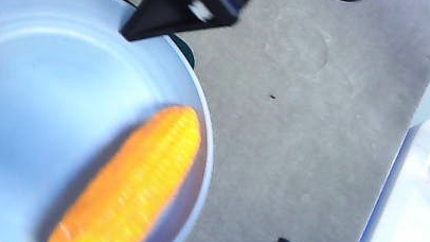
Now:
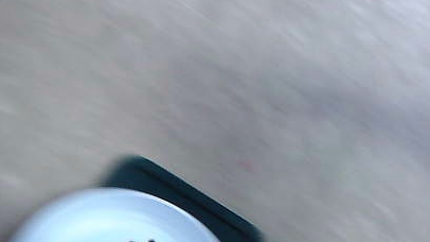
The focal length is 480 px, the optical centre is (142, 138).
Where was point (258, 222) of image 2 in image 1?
[194, 45]
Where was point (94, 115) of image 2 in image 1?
out of view
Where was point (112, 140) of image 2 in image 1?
out of view
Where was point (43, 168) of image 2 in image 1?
out of view
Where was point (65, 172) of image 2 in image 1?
out of view
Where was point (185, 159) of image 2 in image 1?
out of view
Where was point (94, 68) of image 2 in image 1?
out of view
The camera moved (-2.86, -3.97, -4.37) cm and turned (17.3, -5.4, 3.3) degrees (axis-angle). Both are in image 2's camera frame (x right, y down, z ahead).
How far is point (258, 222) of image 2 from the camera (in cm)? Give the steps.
Same point in image 1: (194, 45)
Lens distortion: small
Without the rotation = (194, 45) rotated by (-17.3, 5.4, -3.3) degrees = (238, 187)
Disparity in y = 187 - 222 = -35 px
Pixels from centre = 187 - 138 = 49 px
Depth = (focal length × move down - pixels from centre × move ahead) / disparity = (480 × (-3.97) - 49 × (-4.37)) / (-35) = (-1905.6 - (-214.13)) / (-35) = -1691.47 / (-35) = 48.3 cm
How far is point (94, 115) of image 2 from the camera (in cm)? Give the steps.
Same point in image 1: out of view, so can't triangulate
Estimated depth ≈ 53.9 cm
